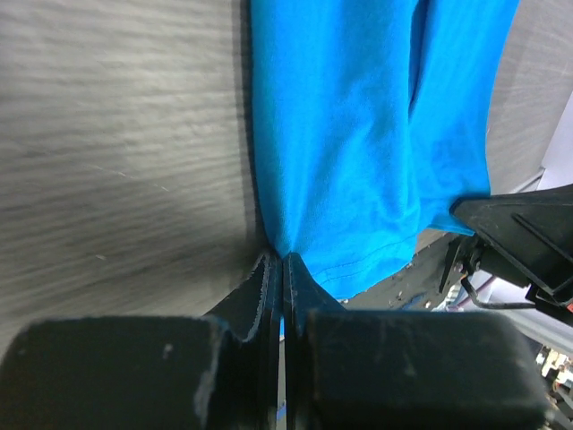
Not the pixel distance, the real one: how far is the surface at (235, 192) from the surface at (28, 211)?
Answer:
59 mm
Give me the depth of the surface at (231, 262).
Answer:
133 mm
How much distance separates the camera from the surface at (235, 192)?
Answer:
121 mm
